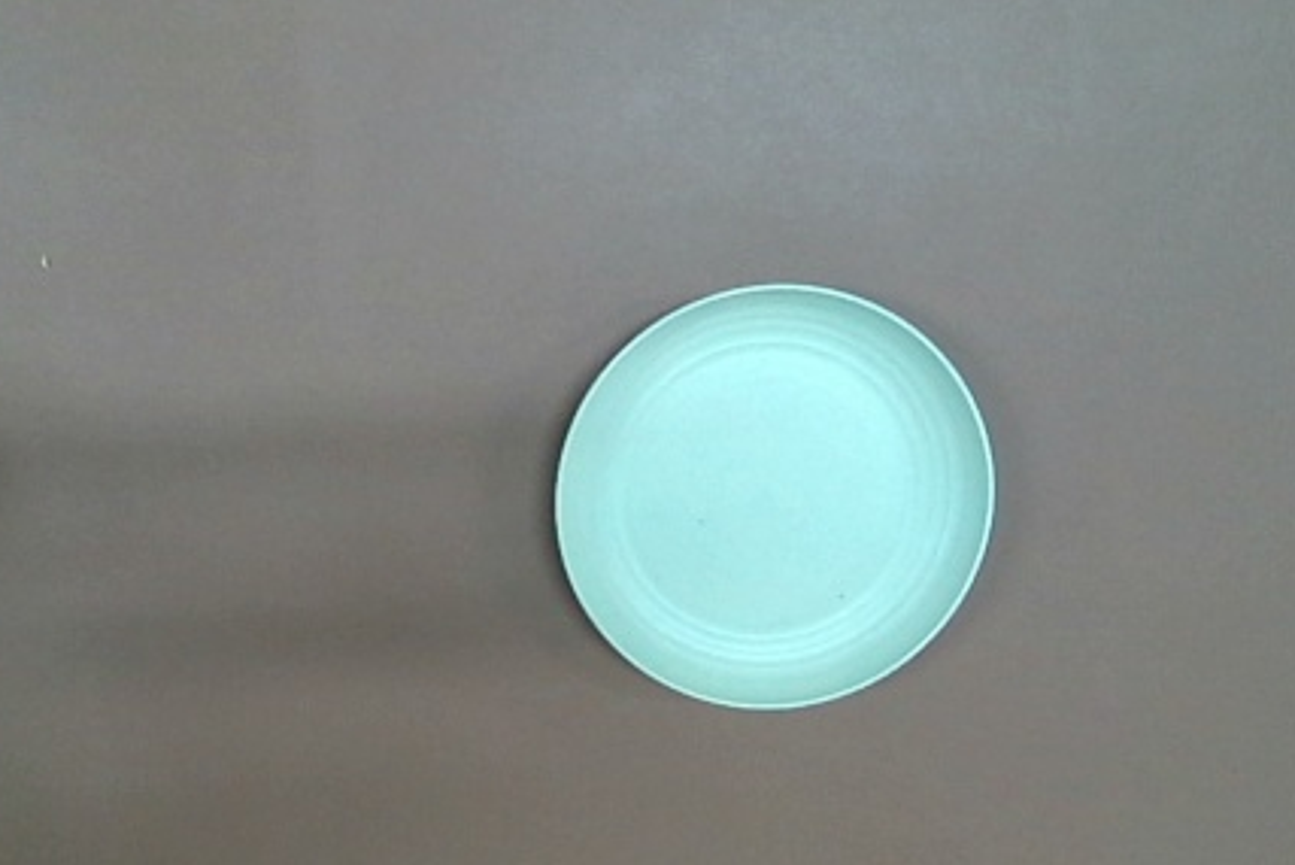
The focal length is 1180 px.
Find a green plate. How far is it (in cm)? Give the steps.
Location: (774, 471)
Edge pixels: (620, 651), (929, 341)
Span in pixels = √((929 - 620)² + (651 - 341)²) = 438 px
Real span ≈ 22.3 cm
Depth = focal length × real span / span in pixels = 1180 × 22.3 / 438 = 60.1 cm
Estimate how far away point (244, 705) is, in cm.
67.2
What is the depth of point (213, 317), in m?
0.617
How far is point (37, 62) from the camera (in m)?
0.589
